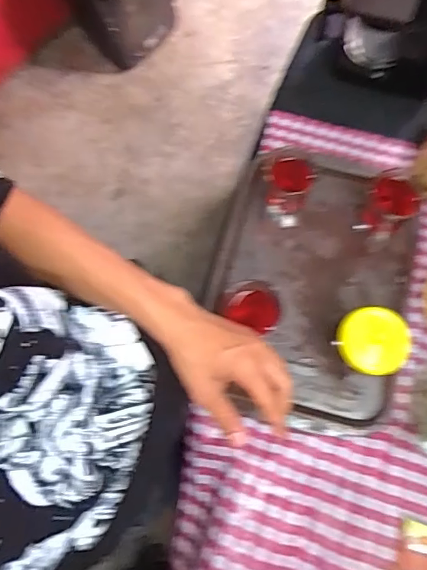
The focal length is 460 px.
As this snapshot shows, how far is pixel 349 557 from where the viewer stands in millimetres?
589

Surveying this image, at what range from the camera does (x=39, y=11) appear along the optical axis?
4.416 ft

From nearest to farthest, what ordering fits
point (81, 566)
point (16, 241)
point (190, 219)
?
point (16, 241) < point (81, 566) < point (190, 219)

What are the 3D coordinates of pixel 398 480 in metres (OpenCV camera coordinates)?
(0.251, 0.258, 0.618)

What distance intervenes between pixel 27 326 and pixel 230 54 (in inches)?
60.00

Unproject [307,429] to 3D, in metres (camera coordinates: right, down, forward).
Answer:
(0.135, 0.197, 0.655)

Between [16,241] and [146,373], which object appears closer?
[16,241]

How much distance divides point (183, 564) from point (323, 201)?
57.0 cm

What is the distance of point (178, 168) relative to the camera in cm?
150.7

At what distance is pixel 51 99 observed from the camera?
1.524 meters

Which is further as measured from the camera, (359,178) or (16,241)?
(359,178)

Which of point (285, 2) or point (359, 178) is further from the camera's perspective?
point (285, 2)

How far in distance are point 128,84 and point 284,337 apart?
3.983ft

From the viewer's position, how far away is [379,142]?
29.74 inches

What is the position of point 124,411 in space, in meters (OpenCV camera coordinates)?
(-0.074, 0.108, 0.436)

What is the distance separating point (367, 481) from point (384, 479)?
0.076ft

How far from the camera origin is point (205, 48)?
5.175 ft

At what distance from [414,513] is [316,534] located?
13.0 centimetres

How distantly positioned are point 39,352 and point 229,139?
51.61 inches

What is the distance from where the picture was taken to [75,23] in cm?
137.4

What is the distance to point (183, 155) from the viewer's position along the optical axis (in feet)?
4.995

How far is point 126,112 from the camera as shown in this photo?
5.106 ft

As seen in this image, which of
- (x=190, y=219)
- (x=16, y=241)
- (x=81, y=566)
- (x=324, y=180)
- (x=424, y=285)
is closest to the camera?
(x=16, y=241)
